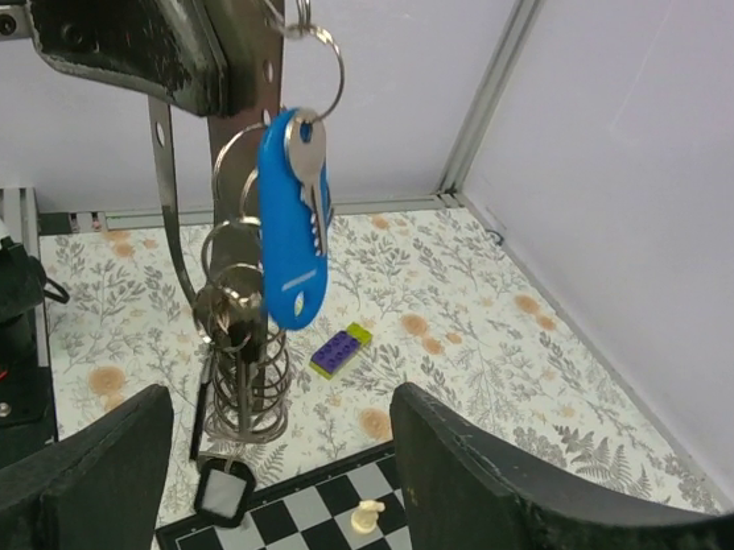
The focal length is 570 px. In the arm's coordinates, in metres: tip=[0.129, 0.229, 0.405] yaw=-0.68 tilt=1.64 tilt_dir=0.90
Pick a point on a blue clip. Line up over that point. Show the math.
Blue clip: at (296, 269)
Spot straight below the gripper: (280, 393)
Gap right in the image ≈ -0.002 m
Gap up in the image ≈ 0.005 m
Image right, in the arm's axes = (cos(yaw), sin(yaw)) = (cos(-0.68), sin(-0.68)) = (0.778, -0.629)
Image up, in the arm's axes = (-sin(yaw), cos(yaw)) = (0.629, 0.778)
Move = gap right * image right + gap up * image up = -0.002 * (0.778, -0.629) + 0.005 * (0.629, 0.778) = (0.002, 0.005) m
New position = tip + move = (0.129, 0.229) + (0.002, 0.005) = (0.131, 0.234) m
Length of the move = sqrt(0.002^2 + 0.005^2) = 0.005 m
Already lined up (within 0.02 m)? 0.005 < 0.02, so yes
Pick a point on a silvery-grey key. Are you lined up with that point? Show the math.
Silvery-grey key: at (304, 132)
Spot straight below the gripper: (280, 393)
Gap right in the image ≈ -0.005 m, after correcting for the viewing angle (in raw pixels, the point is right of the landing spot)
Gap up in the image ≈ 0.016 m
Image right, in the arm's axes = (cos(yaw), sin(yaw)) = (cos(-0.68), sin(-0.68)) = (0.778, -0.629)
Image up, in the arm's axes = (-sin(yaw), cos(yaw)) = (0.629, 0.778)
Move = gap right * image right + gap up * image up = -0.005 * (0.778, -0.629) + 0.016 * (0.629, 0.778) = (0.006, 0.016) m
New position = tip + move = (0.129, 0.229) + (0.006, 0.016) = (0.135, 0.245) m
Length of the move = sqrt(0.006^2 + 0.016^2) = 0.017 m
Lined up (within 0.02 m)? 0.017 < 0.02, so yes
